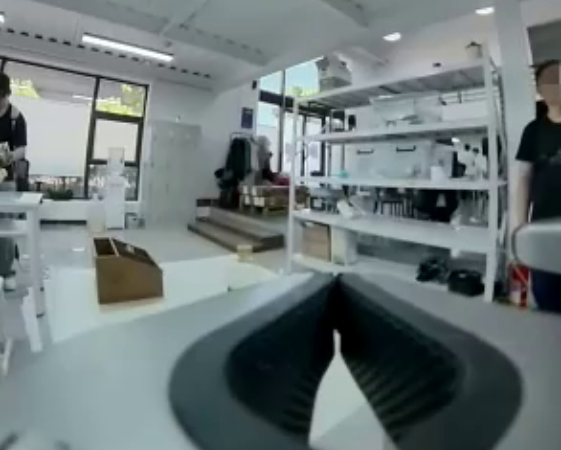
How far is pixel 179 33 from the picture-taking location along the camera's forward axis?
9.946ft

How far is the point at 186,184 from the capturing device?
498.3 cm

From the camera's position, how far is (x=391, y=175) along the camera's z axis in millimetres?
2195

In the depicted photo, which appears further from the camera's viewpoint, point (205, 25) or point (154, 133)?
point (154, 133)

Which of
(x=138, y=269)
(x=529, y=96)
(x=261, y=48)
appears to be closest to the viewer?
(x=138, y=269)

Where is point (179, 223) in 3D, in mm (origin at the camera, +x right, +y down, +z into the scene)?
(-1725, 14, 5037)

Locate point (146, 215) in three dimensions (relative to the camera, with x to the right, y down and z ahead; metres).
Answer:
(-2.165, -0.076, 4.696)

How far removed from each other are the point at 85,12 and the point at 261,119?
3528 millimetres

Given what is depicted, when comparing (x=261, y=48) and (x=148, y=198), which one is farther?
(x=148, y=198)

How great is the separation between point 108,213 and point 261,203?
241.4 cm

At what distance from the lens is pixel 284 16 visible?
268.2 centimetres

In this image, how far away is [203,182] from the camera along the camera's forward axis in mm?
5196

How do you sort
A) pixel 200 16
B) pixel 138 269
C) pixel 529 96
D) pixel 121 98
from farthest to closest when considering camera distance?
pixel 121 98 → pixel 200 16 → pixel 529 96 → pixel 138 269

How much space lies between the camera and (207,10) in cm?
263.4

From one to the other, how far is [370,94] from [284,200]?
3.083 meters

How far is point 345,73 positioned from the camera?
2.716 metres

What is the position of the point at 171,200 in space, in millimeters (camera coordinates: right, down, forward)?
(-1831, -356, 4879)

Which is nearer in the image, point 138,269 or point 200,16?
point 138,269

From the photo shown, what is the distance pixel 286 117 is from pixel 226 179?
1717 millimetres

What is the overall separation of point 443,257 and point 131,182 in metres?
4.578

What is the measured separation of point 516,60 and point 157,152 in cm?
487.6

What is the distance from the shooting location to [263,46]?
3613 millimetres

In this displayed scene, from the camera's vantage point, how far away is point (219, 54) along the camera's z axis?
351.6cm
